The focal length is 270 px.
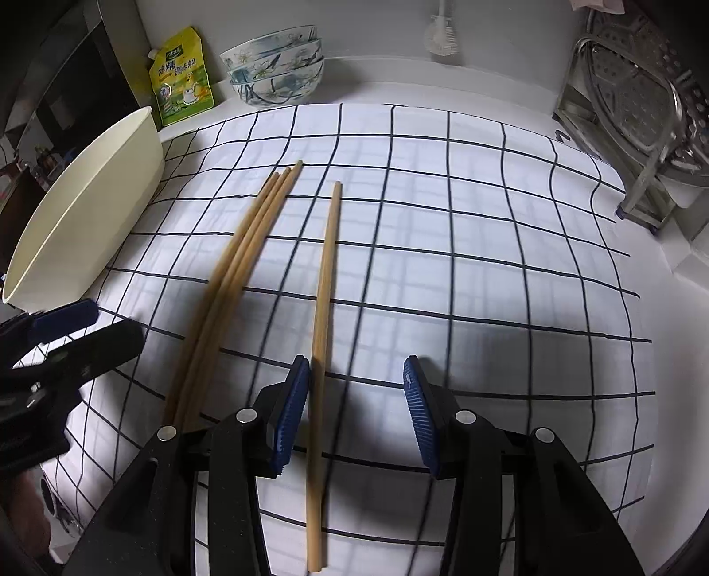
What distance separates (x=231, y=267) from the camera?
154 millimetres

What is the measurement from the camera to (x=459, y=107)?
25.0 cm

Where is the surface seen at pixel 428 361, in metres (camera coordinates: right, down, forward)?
(0.035, 0.029, 0.127)

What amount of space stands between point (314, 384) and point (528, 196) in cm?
20.4

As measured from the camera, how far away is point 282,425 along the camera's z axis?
2.95 inches

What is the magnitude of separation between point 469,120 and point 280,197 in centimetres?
16.4

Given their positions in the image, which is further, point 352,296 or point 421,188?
point 421,188

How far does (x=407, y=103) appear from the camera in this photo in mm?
254

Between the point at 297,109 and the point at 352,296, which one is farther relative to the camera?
the point at 297,109

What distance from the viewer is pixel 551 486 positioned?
0.044 m

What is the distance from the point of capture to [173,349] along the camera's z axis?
137mm

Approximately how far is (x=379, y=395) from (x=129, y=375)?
16.3cm

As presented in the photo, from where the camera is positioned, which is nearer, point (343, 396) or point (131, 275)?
point (343, 396)

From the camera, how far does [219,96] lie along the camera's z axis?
0.317 m

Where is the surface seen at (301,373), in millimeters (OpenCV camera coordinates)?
(-22, 29, 107)

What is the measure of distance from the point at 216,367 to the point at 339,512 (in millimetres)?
97

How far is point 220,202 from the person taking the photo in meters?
0.190

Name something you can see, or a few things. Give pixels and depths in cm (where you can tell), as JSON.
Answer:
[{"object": "bowl", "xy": [88, 213]}, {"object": "single chopstick", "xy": [325, 266], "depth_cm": 15.2}]
